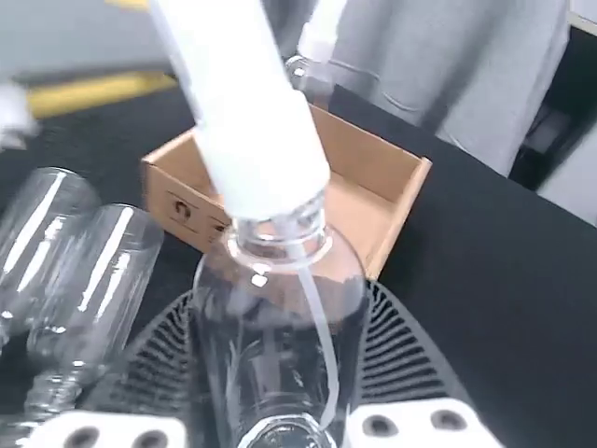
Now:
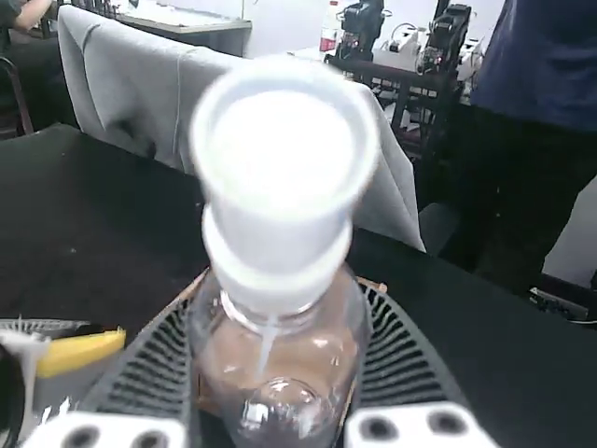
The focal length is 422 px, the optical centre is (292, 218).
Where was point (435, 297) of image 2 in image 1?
[469, 194]
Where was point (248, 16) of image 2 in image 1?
out of view
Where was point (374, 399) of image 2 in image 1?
on the gripper
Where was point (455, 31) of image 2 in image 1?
out of view
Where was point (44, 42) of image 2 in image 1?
out of view
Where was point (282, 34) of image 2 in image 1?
out of view
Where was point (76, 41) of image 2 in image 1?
out of view
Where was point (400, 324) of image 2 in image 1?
on the gripper
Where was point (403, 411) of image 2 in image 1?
on the gripper
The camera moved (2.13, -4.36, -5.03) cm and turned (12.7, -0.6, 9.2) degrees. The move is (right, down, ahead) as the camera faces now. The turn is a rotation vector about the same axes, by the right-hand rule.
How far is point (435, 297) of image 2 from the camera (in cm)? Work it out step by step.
In image 1: (469, 194)
Lens distortion: small
Corrected for the turn = (469, 194) rotated by (-12.7, 0.6, -9.2) degrees = (476, 259)
Disparity in x = 476 - 435 = 41 px
Pixels from centre = 476 - 292 = 184 px
Depth = (focal length × move right - pixels from centre × move ahead) / disparity = (422 × 2.13 - 184 × (-5.03)) / 41 = (898.86 - (-925.52)) / 41 = 1824.38 / 41 = 44.5 cm
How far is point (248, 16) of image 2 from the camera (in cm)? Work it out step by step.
In image 1: out of view, so can't triangulate
Depth by eye ≈ 197.1 cm
